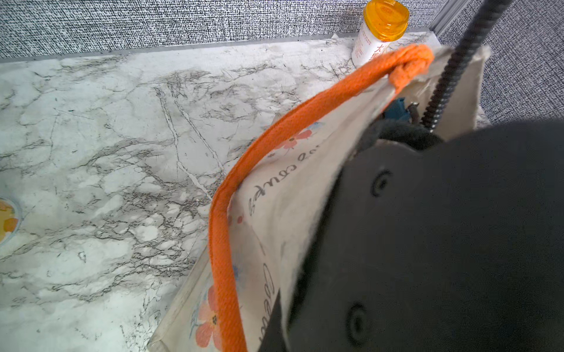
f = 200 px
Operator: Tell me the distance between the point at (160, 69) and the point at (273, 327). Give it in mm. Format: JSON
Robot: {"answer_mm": 462}
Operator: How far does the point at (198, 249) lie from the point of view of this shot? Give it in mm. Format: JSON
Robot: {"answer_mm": 299}
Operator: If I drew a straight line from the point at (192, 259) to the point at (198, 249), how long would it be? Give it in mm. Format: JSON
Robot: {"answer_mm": 15}
